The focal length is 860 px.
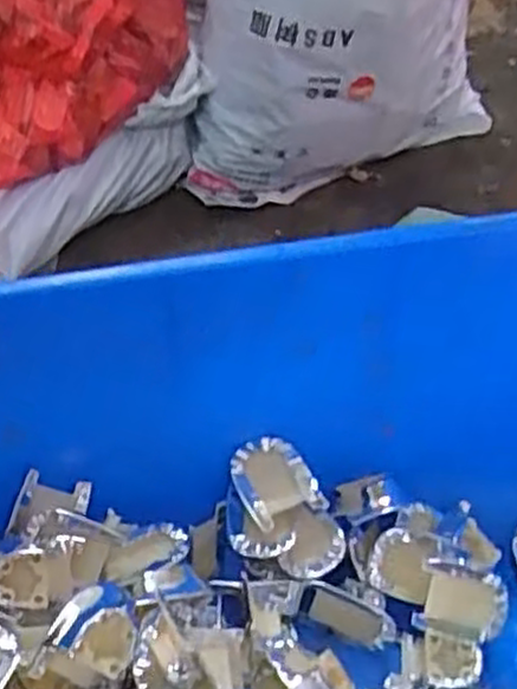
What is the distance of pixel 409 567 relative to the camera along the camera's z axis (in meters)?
0.478

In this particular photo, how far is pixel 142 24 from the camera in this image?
1137 millimetres

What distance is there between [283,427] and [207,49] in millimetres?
851

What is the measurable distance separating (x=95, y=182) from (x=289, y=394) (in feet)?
2.623

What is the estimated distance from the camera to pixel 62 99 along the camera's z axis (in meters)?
1.100

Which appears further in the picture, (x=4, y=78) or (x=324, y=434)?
(x=4, y=78)

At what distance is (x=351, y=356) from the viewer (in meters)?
0.499

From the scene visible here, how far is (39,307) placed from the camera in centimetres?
42.5

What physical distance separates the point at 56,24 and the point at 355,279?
712 mm

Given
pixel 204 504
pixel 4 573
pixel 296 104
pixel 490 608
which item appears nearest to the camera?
pixel 4 573

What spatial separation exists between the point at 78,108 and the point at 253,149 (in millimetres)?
270

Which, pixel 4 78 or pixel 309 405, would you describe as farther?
pixel 4 78

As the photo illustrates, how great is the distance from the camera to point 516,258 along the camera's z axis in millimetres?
487

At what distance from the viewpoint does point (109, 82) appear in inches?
44.48

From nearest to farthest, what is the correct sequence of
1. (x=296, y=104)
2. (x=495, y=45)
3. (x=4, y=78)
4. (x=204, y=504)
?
(x=204, y=504) < (x=4, y=78) < (x=296, y=104) < (x=495, y=45)

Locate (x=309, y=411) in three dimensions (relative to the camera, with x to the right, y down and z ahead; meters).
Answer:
(0.029, 0.041, 0.515)

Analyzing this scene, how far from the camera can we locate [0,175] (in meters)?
1.099

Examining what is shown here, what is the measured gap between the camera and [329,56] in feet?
3.850

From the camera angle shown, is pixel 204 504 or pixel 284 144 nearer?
pixel 204 504

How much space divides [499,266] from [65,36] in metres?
0.729

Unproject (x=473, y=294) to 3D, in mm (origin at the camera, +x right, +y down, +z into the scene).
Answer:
(118, -26, 496)

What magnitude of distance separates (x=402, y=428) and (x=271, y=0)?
783mm

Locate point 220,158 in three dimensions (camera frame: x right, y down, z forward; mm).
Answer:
(-59, -269, 1297)
